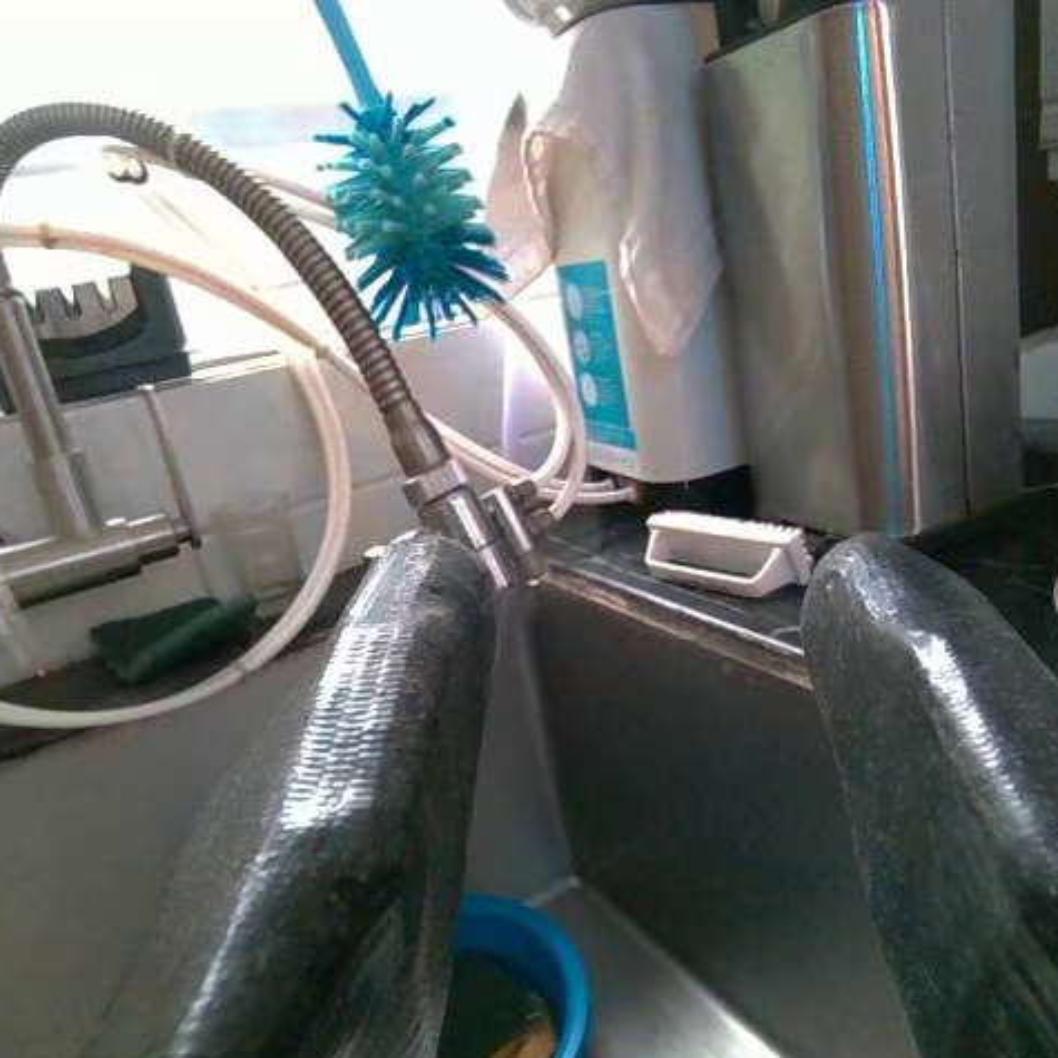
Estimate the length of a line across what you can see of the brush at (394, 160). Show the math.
True span ≈ 4.3 cm
Edges: (339, 181), (446, 142)
Apparent span = √((446 - 339)² + (181 - 142)²) = 114 px
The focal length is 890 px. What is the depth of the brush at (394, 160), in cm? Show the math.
Depth = focal length × true span / apparent span = 890 × 4.3 / 114 = 33.6 cm
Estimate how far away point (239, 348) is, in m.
0.47
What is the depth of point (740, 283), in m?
0.42
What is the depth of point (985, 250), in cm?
38.5
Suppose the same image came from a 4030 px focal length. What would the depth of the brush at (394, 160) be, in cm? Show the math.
Depth = focal length × true span / apparent span = 4030 × 4.3 / 114 = 152.0 cm
